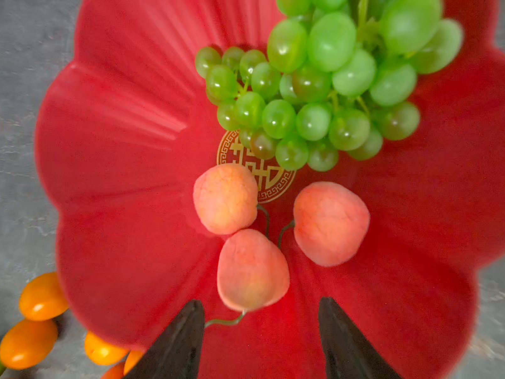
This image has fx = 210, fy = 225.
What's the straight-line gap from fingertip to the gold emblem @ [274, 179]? 8.0 cm.
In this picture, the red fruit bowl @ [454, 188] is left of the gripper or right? Right.
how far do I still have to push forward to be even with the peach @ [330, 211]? 2.9 cm.
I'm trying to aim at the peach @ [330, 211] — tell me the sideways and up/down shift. 3.5 cm right, 3.1 cm up.
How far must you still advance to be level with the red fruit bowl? 2.9 cm.
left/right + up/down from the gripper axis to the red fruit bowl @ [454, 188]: 9.2 cm right, 4.3 cm up.
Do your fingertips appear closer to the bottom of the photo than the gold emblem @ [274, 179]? Yes.
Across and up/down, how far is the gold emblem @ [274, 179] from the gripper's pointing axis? 0.9 cm right, 2.6 cm up.
